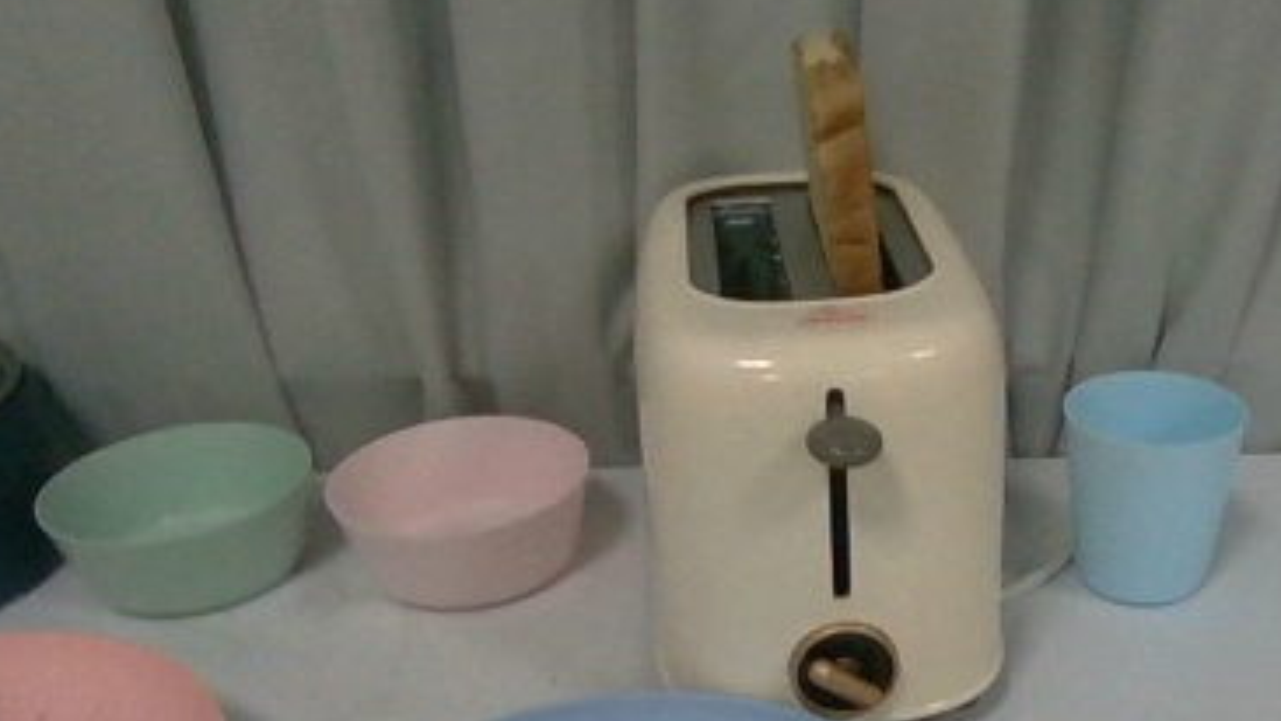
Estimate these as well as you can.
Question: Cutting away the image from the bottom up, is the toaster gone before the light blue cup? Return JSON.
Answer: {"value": "no"}

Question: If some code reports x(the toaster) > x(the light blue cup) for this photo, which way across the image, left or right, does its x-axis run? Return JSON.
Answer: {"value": "left"}

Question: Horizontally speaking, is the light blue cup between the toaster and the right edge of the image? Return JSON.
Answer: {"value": "yes"}

